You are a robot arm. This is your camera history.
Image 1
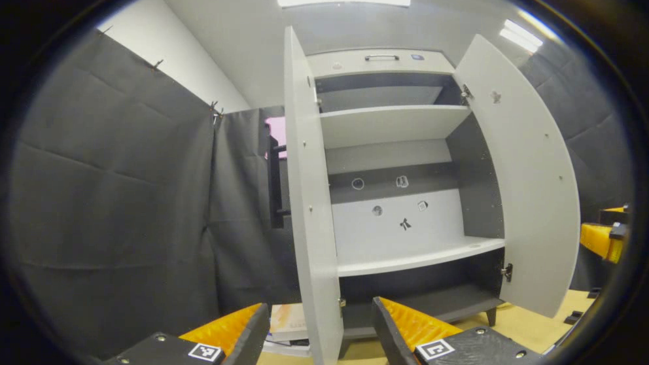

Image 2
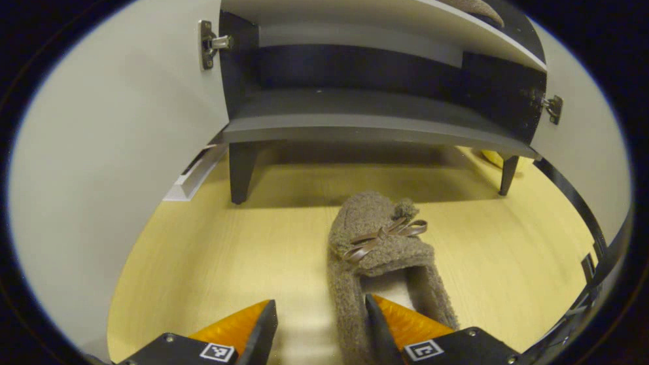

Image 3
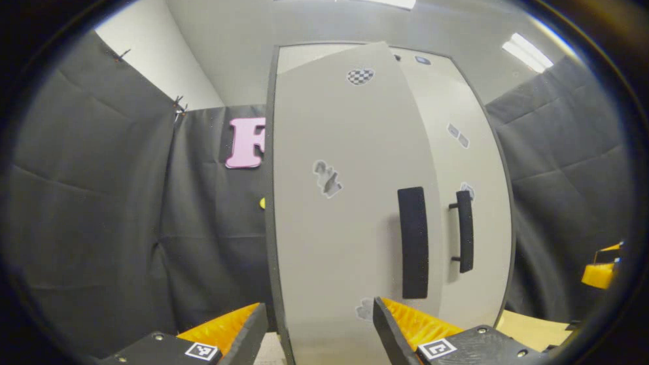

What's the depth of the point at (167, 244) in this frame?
81cm or so.
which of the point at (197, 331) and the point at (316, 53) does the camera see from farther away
I'd go with the point at (316, 53).
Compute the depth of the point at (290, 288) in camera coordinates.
The depth is 30cm.
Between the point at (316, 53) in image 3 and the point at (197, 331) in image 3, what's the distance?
The distance is about 58cm.
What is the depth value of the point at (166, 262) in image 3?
Around 78cm.
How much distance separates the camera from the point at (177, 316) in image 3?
70cm.
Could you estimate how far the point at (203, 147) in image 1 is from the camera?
Roughly 128cm.
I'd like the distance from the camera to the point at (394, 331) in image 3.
Looks like 9cm.
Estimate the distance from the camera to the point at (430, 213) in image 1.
I'd estimate 68cm.
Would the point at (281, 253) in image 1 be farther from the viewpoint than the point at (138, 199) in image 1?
yes
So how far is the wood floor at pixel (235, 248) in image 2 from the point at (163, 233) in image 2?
I'd say 14cm.
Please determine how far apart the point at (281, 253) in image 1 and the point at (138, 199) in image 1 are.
~87cm
